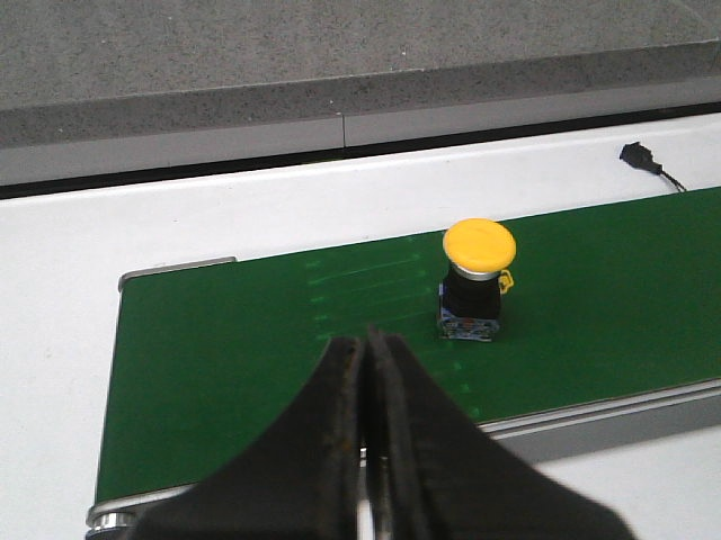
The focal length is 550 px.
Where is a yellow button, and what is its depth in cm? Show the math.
Location: (479, 244)
Edges: (444, 245), (515, 245)
Span in the image = 515 − 444 = 71 px
True span ≈ 3.7 cm
Depth = focal length × true span ÷ span in the image = 550 × 3.7 ÷ 71 = 28.7 cm
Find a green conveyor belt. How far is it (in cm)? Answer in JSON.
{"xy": [612, 308], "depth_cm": 35.3}
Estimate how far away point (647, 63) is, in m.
0.554
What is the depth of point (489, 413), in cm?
30.7
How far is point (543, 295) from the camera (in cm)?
36.2
